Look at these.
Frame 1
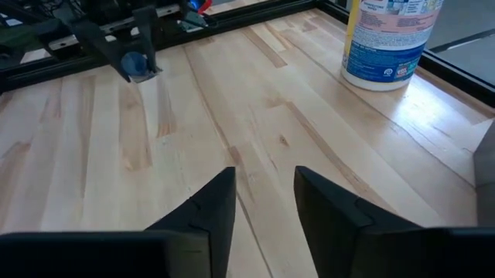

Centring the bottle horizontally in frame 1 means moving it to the left.
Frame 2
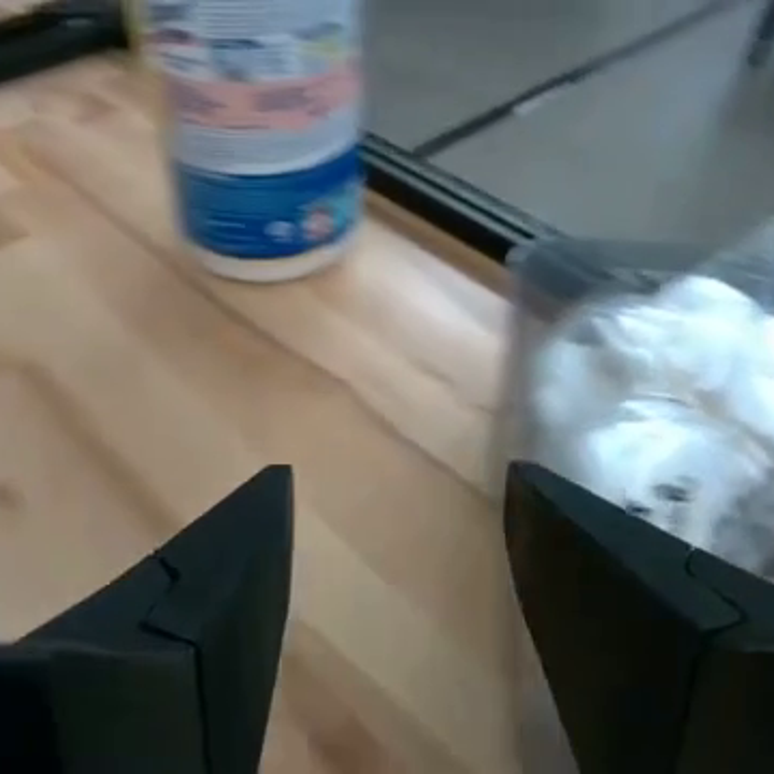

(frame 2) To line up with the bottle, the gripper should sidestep left.
